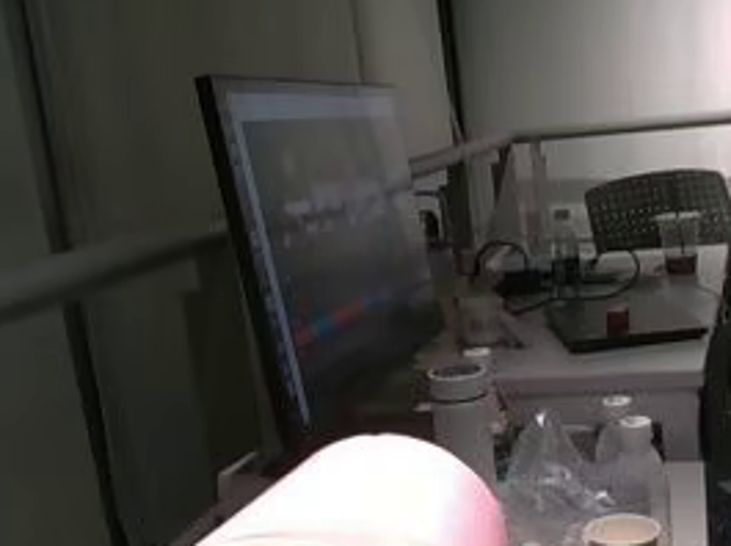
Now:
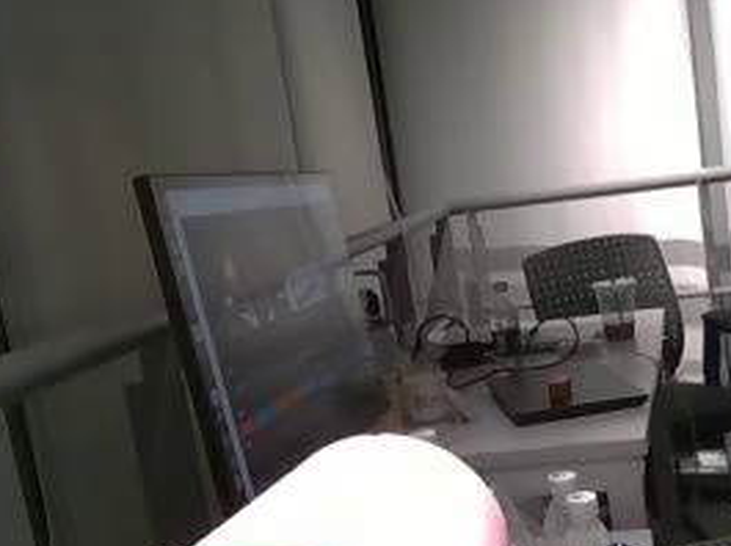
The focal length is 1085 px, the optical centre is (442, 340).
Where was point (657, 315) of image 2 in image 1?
[721, 251]
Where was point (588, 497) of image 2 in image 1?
[643, 422]
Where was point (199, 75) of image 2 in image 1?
out of view
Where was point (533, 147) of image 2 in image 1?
[602, 78]
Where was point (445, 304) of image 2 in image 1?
[505, 232]
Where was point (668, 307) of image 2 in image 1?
out of view
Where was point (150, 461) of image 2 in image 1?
[204, 369]
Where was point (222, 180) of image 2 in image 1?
[284, 86]
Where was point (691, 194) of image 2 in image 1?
out of view
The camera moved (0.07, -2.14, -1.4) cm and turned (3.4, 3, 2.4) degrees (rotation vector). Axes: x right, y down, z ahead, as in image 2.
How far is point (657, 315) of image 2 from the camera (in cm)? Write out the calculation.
Same point in image 1: (721, 251)
Lens distortion: small
With the camera's turn undone = (721, 251) rotated by (-3.4, -3, -2.4) degrees = (658, 306)
Shift in y = 306 - 315 = -9 px, too small to triangulate
Depth by eye ≈ 295.5 cm
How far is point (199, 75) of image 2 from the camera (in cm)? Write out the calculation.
Same point in image 1: out of view, so can't triangulate
Depth by eye ≈ 213.0 cm
